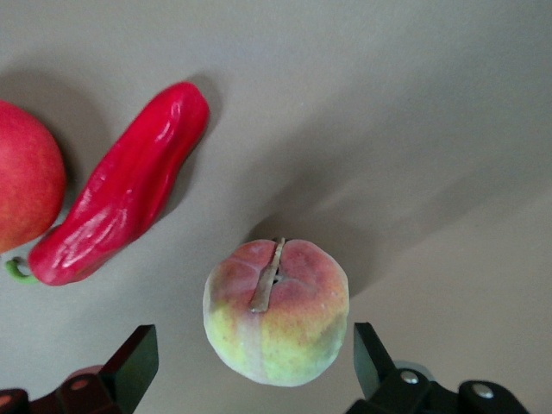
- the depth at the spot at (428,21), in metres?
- 0.153 m.
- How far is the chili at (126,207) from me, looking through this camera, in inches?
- 6.1 in.
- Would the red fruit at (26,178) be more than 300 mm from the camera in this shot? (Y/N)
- N.
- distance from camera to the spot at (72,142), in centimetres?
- 17.9 cm.
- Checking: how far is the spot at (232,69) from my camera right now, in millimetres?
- 163 mm.
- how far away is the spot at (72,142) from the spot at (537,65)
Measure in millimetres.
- 239 mm.
